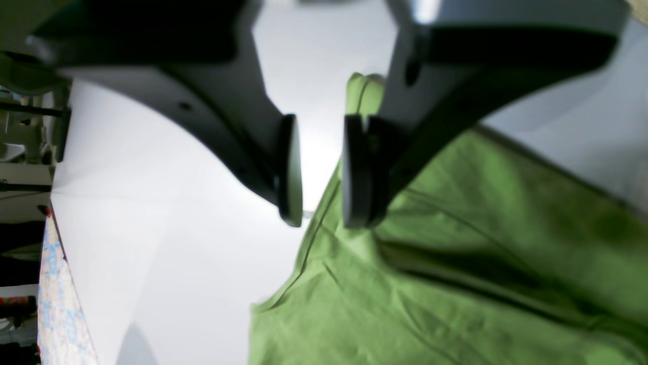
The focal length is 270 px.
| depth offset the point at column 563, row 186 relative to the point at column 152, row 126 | -27.6 cm. |
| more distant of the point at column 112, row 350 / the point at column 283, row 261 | The point at column 112, row 350. |
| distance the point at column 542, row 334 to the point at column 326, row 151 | 18.5 cm. |
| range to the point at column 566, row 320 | 14.1 cm. |
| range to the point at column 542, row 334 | 14.8 cm. |
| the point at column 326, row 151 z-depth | 23.8 cm. |
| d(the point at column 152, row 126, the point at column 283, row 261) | 32.2 cm. |
